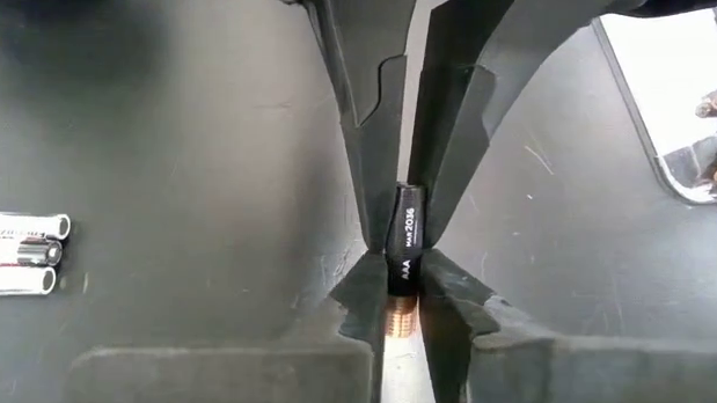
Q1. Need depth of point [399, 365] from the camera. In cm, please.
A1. 21.9 centimetres

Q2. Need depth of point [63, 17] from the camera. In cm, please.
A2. 25.0 centimetres

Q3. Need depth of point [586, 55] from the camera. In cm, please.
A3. 34.3 centimetres

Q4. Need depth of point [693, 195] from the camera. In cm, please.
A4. 30.6 centimetres

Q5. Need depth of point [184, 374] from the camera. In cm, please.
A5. 3.5 centimetres

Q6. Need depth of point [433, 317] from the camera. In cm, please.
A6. 8.3 centimetres

